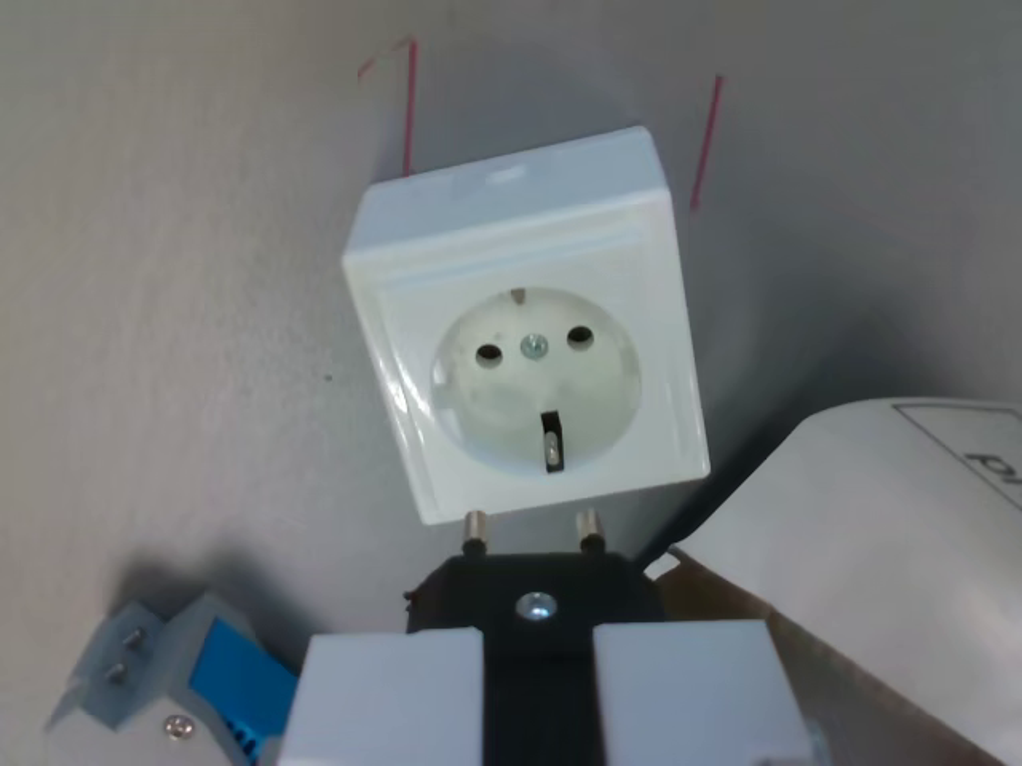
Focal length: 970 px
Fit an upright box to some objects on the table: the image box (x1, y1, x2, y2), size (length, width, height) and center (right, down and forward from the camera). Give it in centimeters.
white power socket: [343, 128, 709, 523]; [6.0, 5.9, 5.3]; [0.5, -1.4, 20.4] cm

